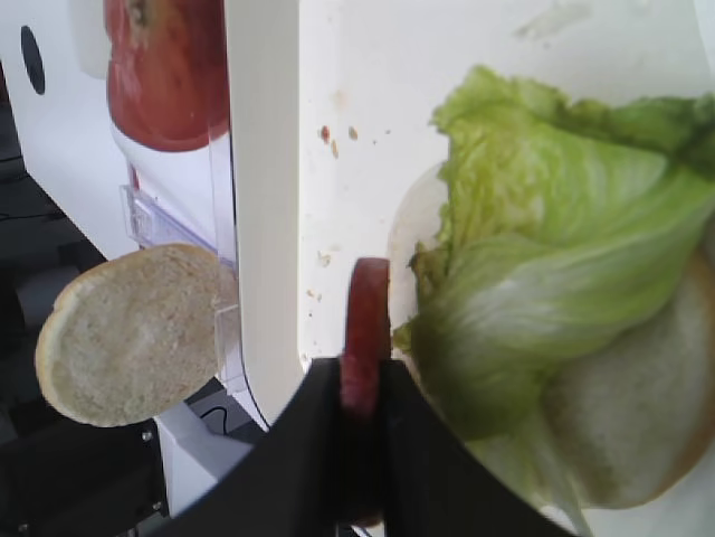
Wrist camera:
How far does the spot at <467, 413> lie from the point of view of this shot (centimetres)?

~12.1 cm

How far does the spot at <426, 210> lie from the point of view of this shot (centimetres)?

~14.4 cm

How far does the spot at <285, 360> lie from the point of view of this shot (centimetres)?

~25.1 cm

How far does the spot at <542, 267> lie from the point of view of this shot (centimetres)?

~10.2 cm

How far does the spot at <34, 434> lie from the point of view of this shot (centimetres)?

~34.3 cm

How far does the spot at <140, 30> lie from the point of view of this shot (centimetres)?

~17.1 cm

